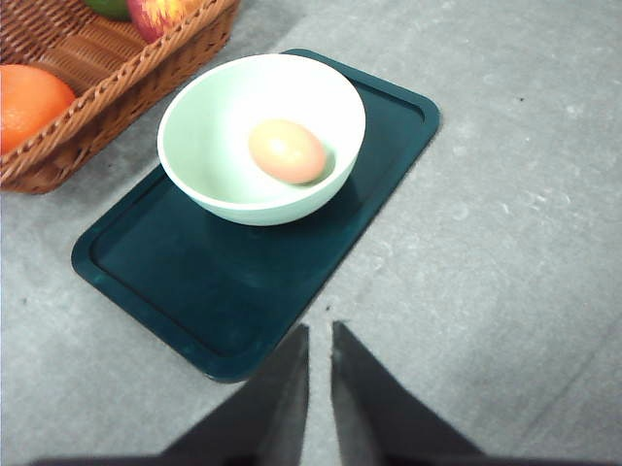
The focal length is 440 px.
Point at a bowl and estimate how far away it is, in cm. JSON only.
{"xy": [208, 121], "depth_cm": 32.0}
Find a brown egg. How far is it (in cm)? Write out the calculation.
Location: (286, 149)
Edge pixels: (250, 133), (323, 169)
Span in the image = √((323 − 250)² + (169 − 133)²) = 81 px
Physical span ≈ 5.8 cm
Depth = focal length × physical span ÷ span in the image = 440 × 5.8 ÷ 81 = 31.5 cm
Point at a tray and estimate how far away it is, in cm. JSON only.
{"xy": [219, 286], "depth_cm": 29.1}
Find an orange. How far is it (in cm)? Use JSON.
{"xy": [33, 96], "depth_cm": 31.1}
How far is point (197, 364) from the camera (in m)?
0.26
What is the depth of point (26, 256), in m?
0.32
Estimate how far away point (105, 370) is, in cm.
27.0
